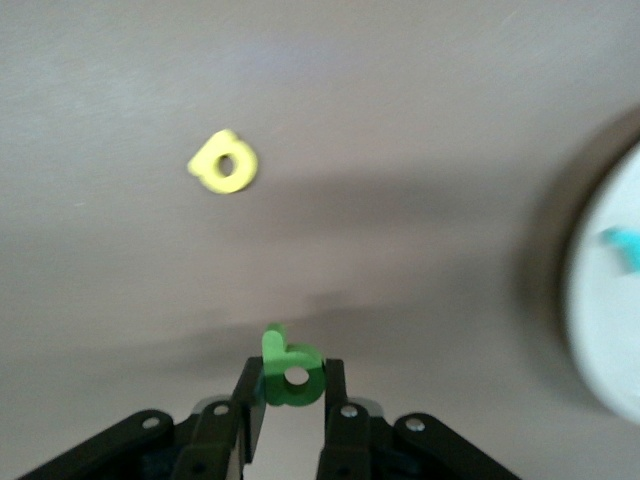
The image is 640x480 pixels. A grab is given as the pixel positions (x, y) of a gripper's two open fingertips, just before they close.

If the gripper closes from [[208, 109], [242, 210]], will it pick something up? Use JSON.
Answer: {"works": true}

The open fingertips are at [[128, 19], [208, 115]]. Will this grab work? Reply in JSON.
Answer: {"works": false, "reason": "misses"}

